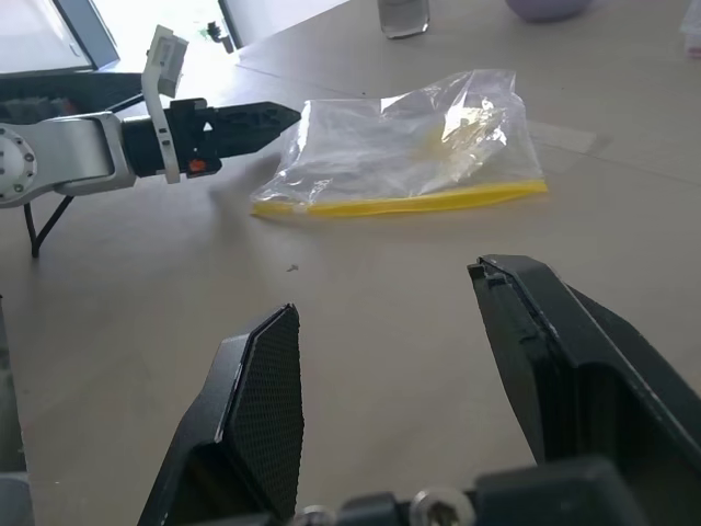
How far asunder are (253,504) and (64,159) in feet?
1.167

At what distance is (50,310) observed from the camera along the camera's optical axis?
0.302 metres

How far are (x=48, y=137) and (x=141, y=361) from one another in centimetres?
20.1

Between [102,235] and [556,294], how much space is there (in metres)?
0.385

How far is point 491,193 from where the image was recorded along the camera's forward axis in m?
0.281

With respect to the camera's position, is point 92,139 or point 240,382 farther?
point 92,139

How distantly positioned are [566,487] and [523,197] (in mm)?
258

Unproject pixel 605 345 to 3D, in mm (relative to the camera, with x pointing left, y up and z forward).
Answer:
(-37, -12, 62)

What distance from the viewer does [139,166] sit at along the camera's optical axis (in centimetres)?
36.1

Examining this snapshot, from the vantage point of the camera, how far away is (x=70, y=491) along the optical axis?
195 mm

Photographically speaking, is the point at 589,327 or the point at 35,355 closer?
the point at 589,327

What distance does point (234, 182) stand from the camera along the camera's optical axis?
1.284 ft

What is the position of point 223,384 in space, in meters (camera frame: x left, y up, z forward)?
(0.020, -0.020, 0.070)

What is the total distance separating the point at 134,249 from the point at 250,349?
0.304m

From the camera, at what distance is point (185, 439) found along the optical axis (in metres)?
0.063

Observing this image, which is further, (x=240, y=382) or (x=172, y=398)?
(x=172, y=398)

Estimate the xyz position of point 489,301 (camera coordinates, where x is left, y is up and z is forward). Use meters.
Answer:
(-0.027, -0.008, 0.083)

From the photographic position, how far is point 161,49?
0.340m

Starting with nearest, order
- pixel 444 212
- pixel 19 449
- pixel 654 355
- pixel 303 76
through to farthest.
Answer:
1. pixel 654 355
2. pixel 19 449
3. pixel 444 212
4. pixel 303 76

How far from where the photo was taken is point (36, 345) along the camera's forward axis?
27.7 cm

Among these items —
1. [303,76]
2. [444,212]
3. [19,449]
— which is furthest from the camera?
[303,76]

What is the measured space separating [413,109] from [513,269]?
340 millimetres

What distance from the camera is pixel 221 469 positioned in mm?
63
